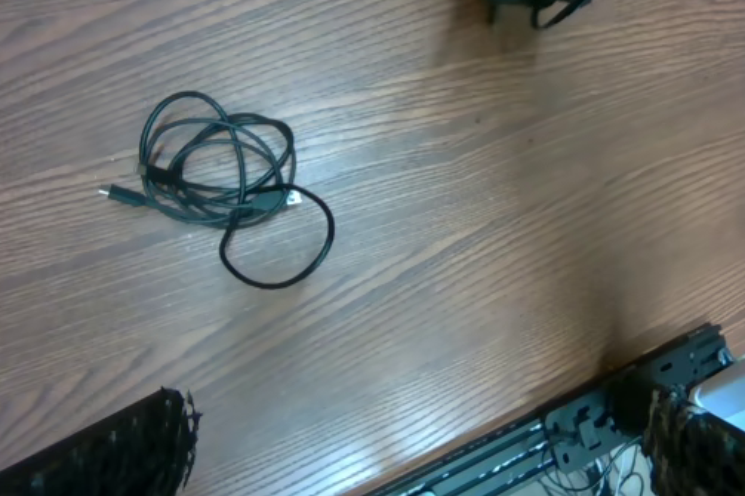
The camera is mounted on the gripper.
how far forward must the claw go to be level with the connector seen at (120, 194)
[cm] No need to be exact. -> 30
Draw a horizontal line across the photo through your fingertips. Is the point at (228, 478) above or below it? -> below
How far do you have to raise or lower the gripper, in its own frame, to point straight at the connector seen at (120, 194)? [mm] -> 63 down
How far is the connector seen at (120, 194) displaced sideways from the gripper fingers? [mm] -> 254 left
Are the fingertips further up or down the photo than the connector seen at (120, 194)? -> down
